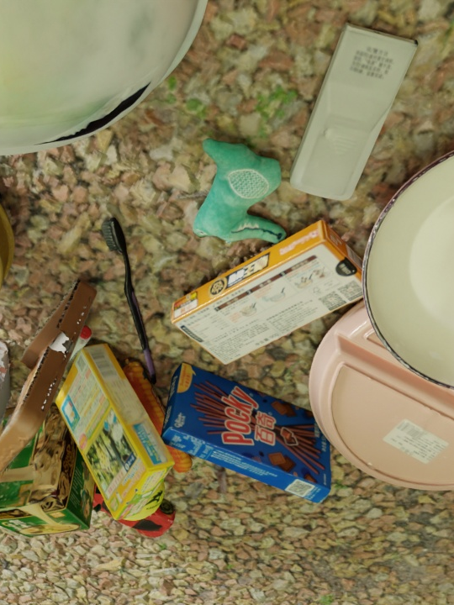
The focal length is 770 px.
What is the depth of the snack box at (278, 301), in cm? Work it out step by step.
Edge pixels: (190, 339), (354, 250)
True size ≈ 15.3 cm
Size in the image = √((354 - 190)² + (339 - 250)²) = 187 px
Distance from the camera = focal length × true size / size in the image = 770 × 15.3 / 187 = 63.0 cm
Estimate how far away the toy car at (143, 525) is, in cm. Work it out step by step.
Edge pixels: (93, 507), (176, 512)
True size ≈ 9.2 cm
Size in the image = √((176 - 93)² + (512 - 507)²) = 83 px
Distance from the camera = focal length × true size / size in the image = 770 × 9.2 / 83 = 85.3 cm
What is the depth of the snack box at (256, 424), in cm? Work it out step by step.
Edge pixels: (165, 404), (330, 467)
True size ≈ 16.2 cm
Size in the image = √((330 - 165)² + (467 - 404)²) = 177 px
Distance from the camera = focal length × true size / size in the image = 770 × 16.2 / 177 = 70.5 cm
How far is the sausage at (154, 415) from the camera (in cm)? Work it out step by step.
Edge pixels: (129, 360), (187, 472)
True size ≈ 12.5 cm
Size in the image = √((187 - 129)² + (472 - 360)²) = 126 px
Distance from the camera = focal length × true size / size in the image = 770 × 12.5 / 126 = 76.4 cm
